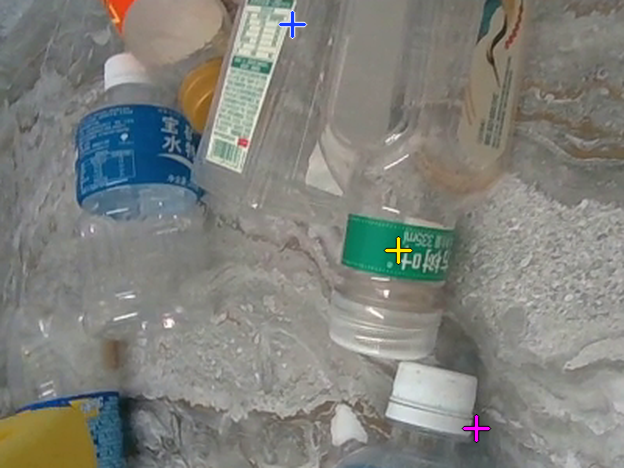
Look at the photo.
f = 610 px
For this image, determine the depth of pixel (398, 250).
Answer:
about 206mm
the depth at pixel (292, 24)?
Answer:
about 230mm
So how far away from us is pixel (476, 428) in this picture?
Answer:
about 229mm
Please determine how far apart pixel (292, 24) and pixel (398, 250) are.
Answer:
about 96mm
